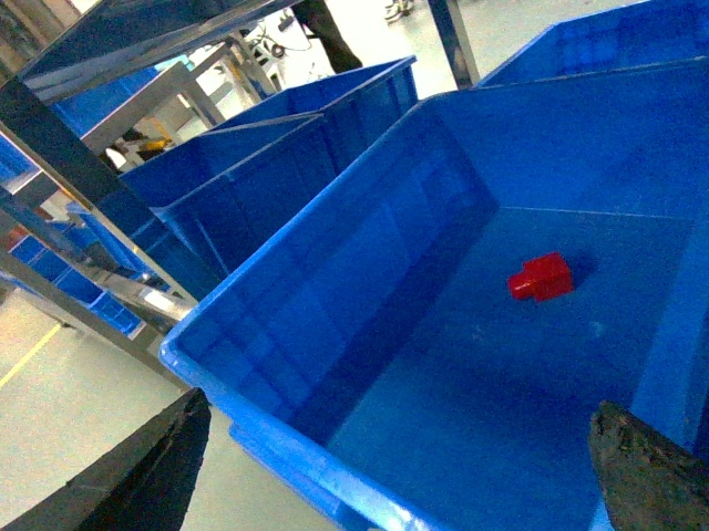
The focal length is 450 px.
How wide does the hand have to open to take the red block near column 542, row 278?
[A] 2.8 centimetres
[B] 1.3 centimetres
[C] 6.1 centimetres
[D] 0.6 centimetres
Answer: [C] 6.1 centimetres
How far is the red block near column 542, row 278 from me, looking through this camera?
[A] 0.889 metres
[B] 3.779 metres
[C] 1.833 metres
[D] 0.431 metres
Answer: [D] 0.431 metres
